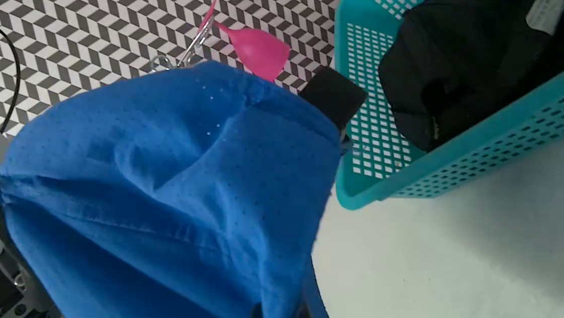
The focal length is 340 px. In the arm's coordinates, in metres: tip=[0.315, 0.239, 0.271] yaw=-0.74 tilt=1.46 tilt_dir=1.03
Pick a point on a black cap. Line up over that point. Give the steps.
Black cap: at (472, 52)
Going straight down, the gripper lands: below the image
Gap right in the image ~ 0.042 m
Gap up in the image ~ 0.256 m
Image right, in the arm's axes = (cos(yaw), sin(yaw)) = (cos(-0.74), sin(-0.74)) = (0.738, -0.674)
Image up, in the arm's axes = (-sin(yaw), cos(yaw)) = (0.674, 0.738)
Move = gap right * image right + gap up * image up = 0.042 * (0.738, -0.674) + 0.256 * (0.674, 0.738) = (0.204, 0.161) m
New position = tip + move = (0.315, 0.239) + (0.204, 0.161) = (0.519, 0.400) m
Distance to move = sqrt(0.204**2 + 0.161**2) = 0.260 m
Already lined up (within 0.02 m)? 0.260 >= 0.02, so no
